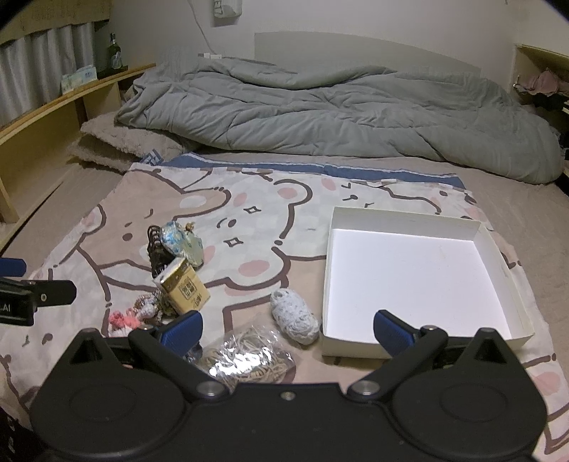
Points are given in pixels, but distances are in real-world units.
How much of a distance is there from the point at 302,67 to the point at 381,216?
985 mm

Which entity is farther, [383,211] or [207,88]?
[207,88]

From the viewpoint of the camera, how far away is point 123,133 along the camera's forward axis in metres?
0.676

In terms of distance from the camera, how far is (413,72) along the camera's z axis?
2.859ft

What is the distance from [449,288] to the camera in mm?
376

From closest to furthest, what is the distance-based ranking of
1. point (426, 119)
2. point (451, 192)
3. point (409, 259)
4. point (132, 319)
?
1. point (132, 319)
2. point (409, 259)
3. point (451, 192)
4. point (426, 119)

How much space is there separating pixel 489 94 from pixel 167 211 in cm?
135.1

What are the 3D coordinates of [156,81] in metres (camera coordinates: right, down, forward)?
(-0.493, -0.610, 0.739)

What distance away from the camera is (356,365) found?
0.298 m

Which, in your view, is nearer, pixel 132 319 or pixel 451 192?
pixel 132 319

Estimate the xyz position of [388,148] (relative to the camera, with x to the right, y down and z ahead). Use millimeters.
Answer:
(309, -313, 758)

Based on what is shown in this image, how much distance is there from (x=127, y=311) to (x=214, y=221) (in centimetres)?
24.9

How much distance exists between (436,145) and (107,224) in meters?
0.979

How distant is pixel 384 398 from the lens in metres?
0.053

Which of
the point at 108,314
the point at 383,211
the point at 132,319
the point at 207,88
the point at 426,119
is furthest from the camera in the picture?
the point at 207,88

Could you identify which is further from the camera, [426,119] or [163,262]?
[426,119]

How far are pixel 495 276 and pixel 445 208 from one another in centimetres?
22.5

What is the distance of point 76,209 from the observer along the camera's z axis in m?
0.573

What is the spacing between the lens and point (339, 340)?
0.907 feet

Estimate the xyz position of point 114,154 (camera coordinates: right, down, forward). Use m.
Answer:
(-0.591, -0.310, 0.705)

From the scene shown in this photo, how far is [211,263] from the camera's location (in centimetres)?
43.1

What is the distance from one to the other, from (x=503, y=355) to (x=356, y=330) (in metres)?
0.287

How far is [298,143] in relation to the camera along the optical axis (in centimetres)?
77.2
